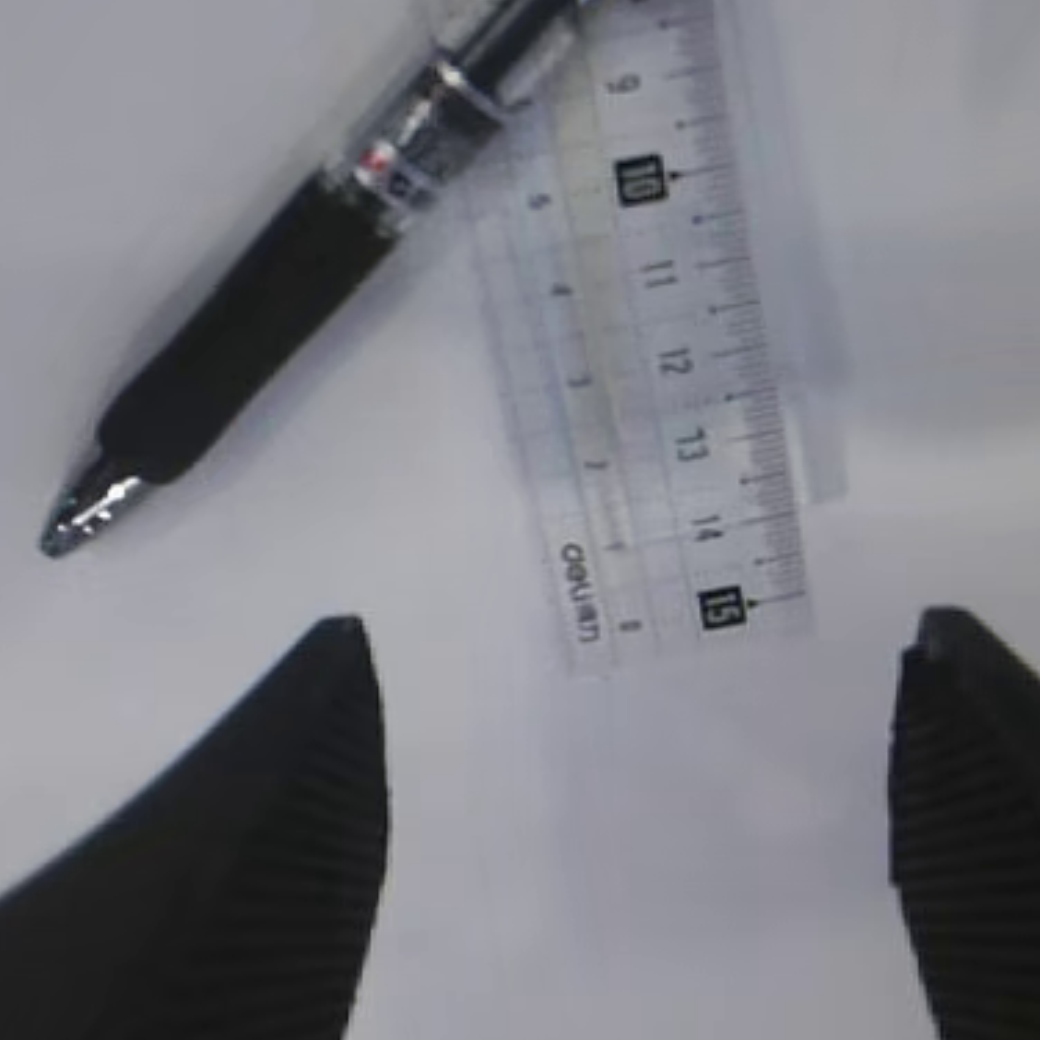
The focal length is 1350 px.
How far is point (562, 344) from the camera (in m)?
0.152
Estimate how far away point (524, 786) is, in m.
0.184
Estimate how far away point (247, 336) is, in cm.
14.7
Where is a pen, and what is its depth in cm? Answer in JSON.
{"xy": [338, 228], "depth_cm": 14.4}
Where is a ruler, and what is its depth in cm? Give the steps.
Position in the image: (607, 214)
Edges: (469, 217), (739, 170)
Apparent size = √((739 − 469)² + (217 − 170)²) = 274 px
Real size ≈ 3.0 cm
Depth = focal length × real size ÷ apparent size = 1350 × 3.0 ÷ 274 = 14.8 cm
